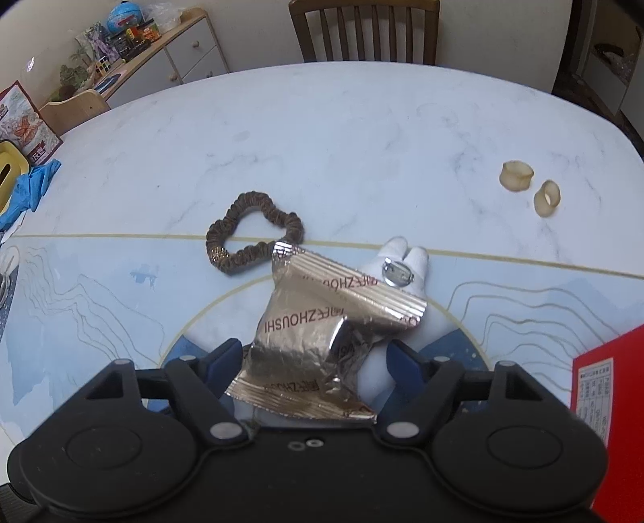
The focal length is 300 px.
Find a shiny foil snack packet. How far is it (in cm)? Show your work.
Position in the image: (327, 313)
Endpoints: (297, 417), (353, 269)
Size in the image = sqrt((353 - 297)^2 + (417 - 269)^2) = 158 px
Actual size ≈ 7.8 cm
Distance from the camera = focal length * actual size / size in the image = 300 * 7.8 / 158 = 14.8 cm
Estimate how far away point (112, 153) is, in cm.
35.7
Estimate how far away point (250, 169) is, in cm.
26.8
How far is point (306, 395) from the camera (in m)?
0.138
